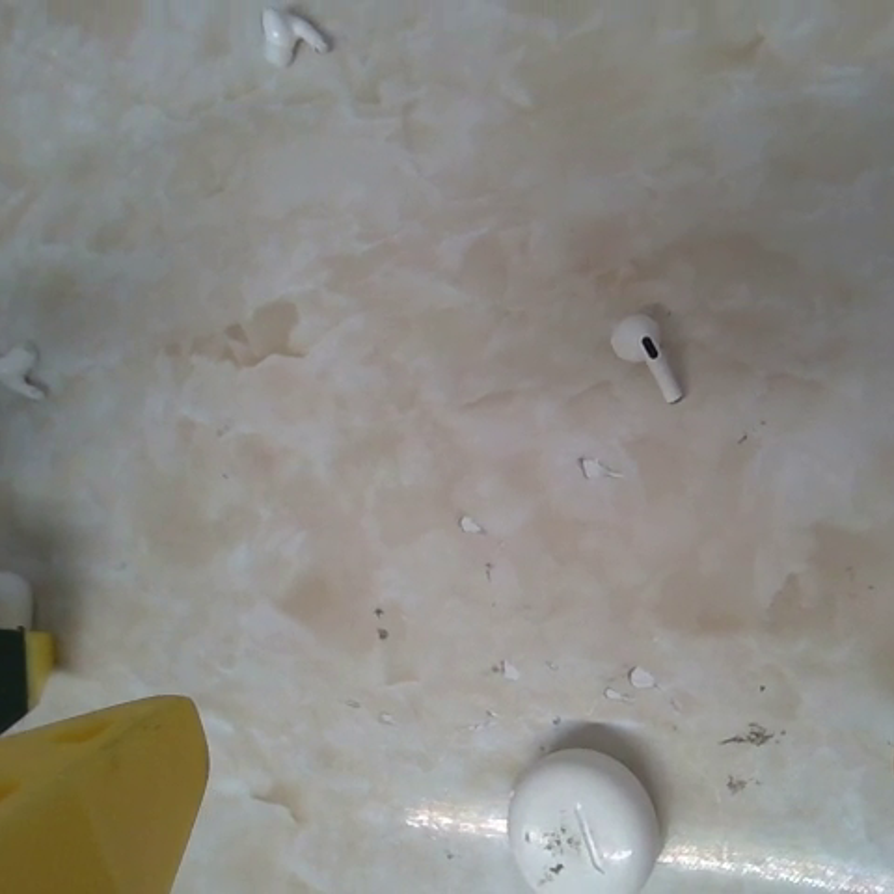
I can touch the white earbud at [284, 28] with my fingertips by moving 11.5 cm to the left, 10.2 cm up and 29.8 cm forward.
